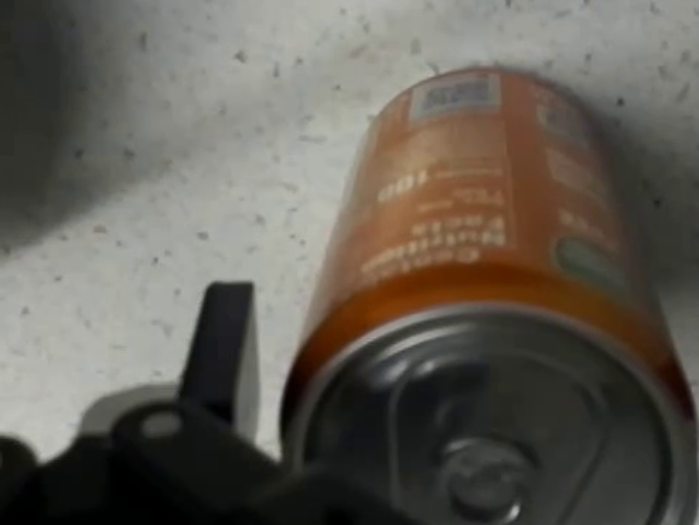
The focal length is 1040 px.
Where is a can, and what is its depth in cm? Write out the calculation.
Pixel: (484, 398)
Endpoints: (308, 317), (657, 303)
Span in the image = √((657 - 308)² + (317 - 303)²) = 349 px
Real span ≈ 5.0 cm
Depth = focal length × real span / span in the image = 1040 × 5.0 / 349 = 14.9 cm
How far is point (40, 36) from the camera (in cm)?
22.5
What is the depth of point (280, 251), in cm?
23.9
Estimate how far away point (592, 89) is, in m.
0.216
